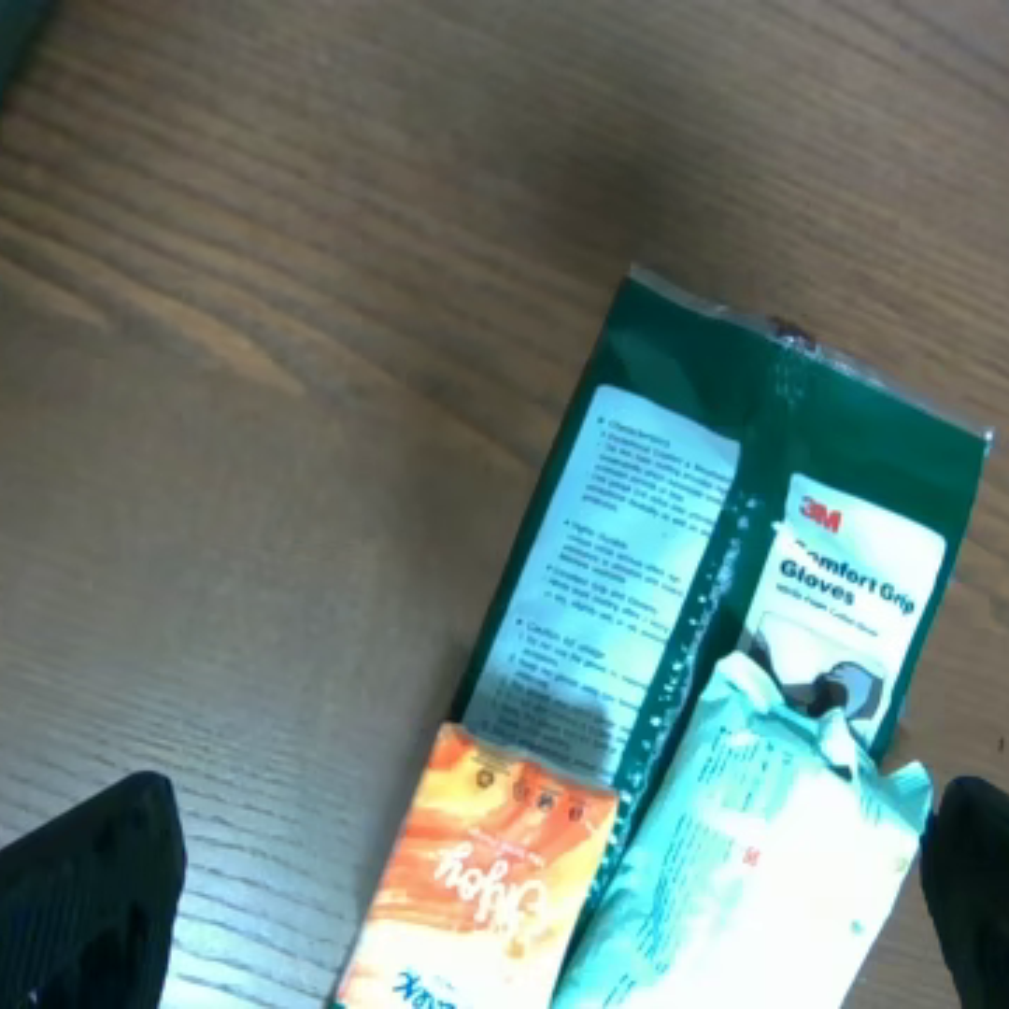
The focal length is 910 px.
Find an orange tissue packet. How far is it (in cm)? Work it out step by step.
Location: (489, 878)
Edge pixels: (390, 862), (570, 932)
Size in pixels = sqrt((570 - 390)^2 + (932 - 862)^2) = 193 px
Actual size: about 4.9 cm
Depth = focal length * actual size / size in pixels = 910 * 4.9 / 193 = 23.1 cm
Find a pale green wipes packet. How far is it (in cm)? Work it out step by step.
Location: (738, 923)
Edge pixels: (640, 826), (874, 941)
Size in pixels = sqrt((874 - 640)^2 + (941 - 826)^2) = 261 px
Actual size: about 7.3 cm
Depth = focal length * actual size / size in pixels = 910 * 7.3 / 261 = 25.5 cm
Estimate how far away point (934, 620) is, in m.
0.307
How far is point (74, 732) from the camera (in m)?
0.257
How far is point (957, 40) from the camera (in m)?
0.343
